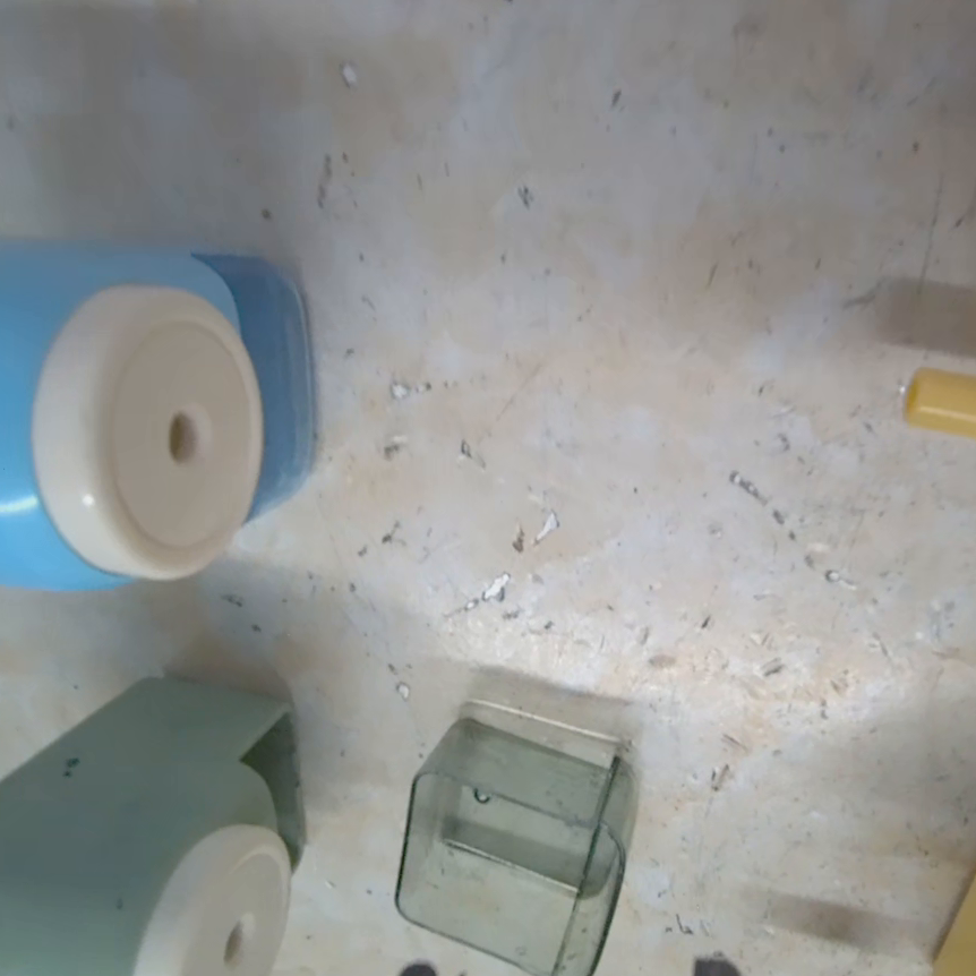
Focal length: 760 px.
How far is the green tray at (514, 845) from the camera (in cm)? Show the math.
Real size ≈ 6.3 cm
Edges: (407, 819), (623, 873)
Size in the image = √((623 − 407)² + (873 − 819)²) = 223 px
Depth = focal length × real size / size in the image = 760 × 6.3 / 223 = 21.5 cm
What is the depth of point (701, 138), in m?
0.159
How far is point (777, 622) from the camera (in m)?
0.190
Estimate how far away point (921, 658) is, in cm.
18.6
